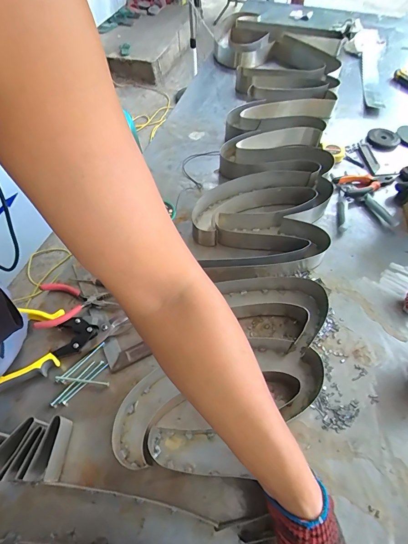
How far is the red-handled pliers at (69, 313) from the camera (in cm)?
60.1
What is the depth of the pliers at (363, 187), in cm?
78.4
